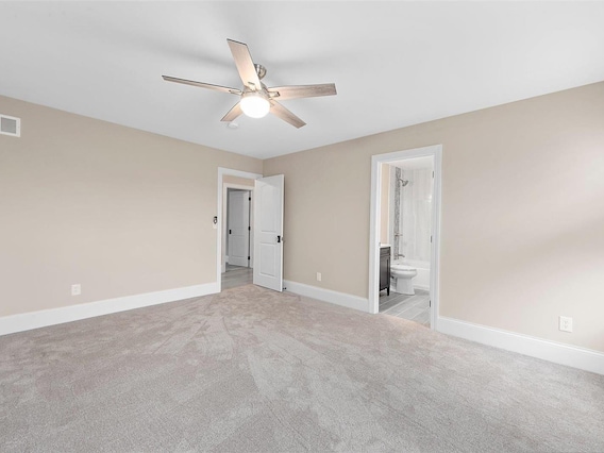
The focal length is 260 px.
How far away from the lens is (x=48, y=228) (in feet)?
10.4

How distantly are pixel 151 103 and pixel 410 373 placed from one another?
3.67 meters

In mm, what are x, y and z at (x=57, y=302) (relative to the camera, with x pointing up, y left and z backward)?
(-897, 2854, -3238)

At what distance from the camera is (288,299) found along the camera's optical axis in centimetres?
427

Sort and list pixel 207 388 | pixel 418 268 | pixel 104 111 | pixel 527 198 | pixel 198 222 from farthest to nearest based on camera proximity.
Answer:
pixel 418 268
pixel 198 222
pixel 104 111
pixel 527 198
pixel 207 388

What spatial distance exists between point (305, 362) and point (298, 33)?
2540 mm

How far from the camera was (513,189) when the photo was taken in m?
2.56

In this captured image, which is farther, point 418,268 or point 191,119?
point 418,268

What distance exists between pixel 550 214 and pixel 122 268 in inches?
197

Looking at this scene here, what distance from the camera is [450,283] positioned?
9.66 feet

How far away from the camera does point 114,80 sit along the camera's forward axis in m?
2.47

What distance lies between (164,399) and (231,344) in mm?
861

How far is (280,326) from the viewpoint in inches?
123

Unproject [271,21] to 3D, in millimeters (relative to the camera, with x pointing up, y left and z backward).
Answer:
(1275, 181, -1657)

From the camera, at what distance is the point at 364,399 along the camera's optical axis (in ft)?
6.00

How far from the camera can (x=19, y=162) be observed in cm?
300

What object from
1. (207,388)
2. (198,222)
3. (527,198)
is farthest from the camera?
(198,222)

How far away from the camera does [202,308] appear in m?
3.77

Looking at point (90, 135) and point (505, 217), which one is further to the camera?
point (90, 135)

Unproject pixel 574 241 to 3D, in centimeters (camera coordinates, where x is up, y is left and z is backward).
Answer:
(-14, -243, -224)

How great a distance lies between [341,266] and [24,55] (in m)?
3.90

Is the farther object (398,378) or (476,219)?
(476,219)

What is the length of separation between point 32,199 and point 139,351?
7.08ft
